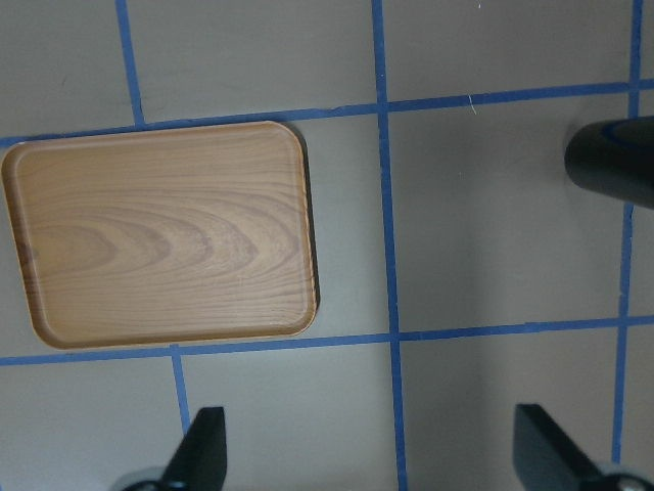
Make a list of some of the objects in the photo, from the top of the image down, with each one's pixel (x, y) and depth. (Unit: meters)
black cylinder: [615, 159], 0.372 m
wooden tray: [192, 233], 0.491 m

